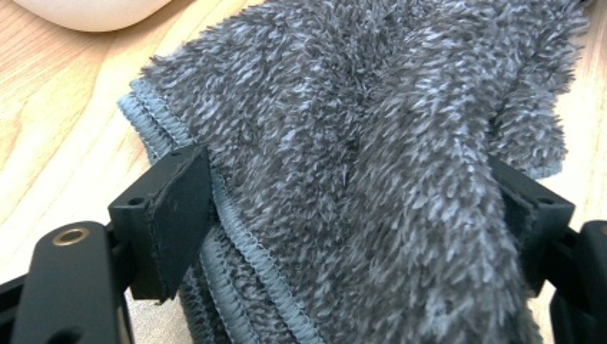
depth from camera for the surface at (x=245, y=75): About 9.7 cm.
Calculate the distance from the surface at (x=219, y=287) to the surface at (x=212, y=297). About 0.3 cm.
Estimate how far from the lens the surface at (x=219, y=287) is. About 8.1 cm.
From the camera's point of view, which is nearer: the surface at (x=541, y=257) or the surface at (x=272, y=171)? The surface at (x=541, y=257).
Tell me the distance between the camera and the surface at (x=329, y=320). About 7.6 cm.
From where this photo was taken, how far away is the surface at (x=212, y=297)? About 8.0 cm.
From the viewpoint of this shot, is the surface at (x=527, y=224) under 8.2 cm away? Yes.
